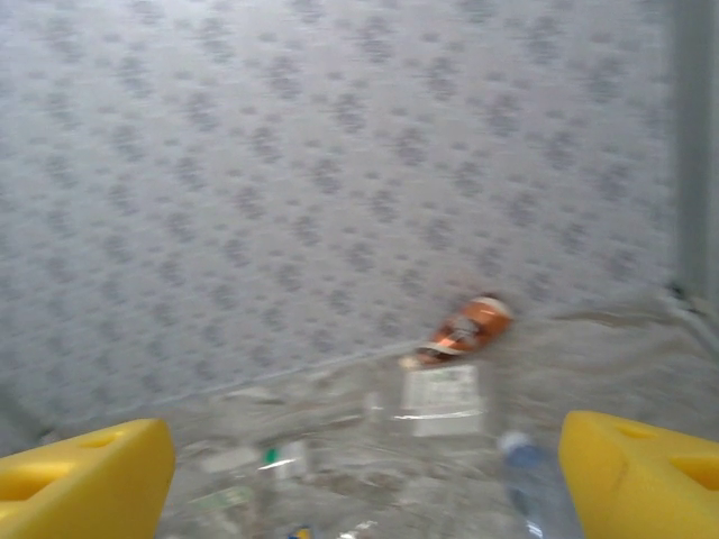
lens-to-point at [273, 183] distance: 591mm
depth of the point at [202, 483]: 608mm
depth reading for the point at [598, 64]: 490mm
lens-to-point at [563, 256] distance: 616mm
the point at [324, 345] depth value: 732mm
